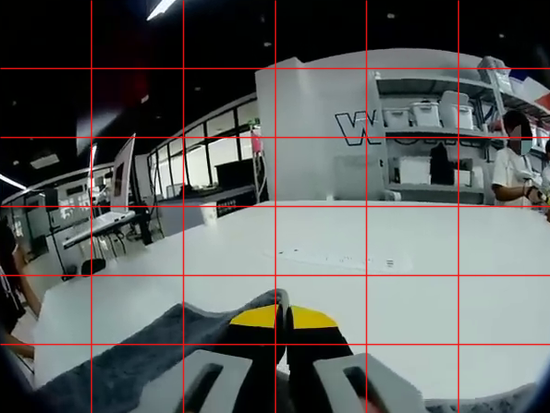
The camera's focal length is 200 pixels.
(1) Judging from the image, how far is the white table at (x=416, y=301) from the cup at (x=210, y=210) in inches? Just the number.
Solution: 27.9
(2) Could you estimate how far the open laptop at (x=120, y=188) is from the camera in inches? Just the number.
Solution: 20.2
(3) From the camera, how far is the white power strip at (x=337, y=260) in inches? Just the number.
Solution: 13.7
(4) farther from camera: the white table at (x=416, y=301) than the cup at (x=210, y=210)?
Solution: no
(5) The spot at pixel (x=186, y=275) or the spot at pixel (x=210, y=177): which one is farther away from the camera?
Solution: spot at pixel (x=210, y=177)
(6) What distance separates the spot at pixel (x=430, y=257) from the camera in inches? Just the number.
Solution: 11.0
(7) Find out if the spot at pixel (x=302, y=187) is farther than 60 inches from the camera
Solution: yes
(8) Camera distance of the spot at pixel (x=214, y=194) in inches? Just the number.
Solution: 88.7
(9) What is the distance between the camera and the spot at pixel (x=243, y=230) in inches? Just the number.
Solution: 24.5
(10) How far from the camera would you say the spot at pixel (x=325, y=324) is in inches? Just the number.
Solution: 3.1
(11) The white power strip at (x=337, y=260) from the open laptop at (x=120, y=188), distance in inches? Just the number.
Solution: 27.3
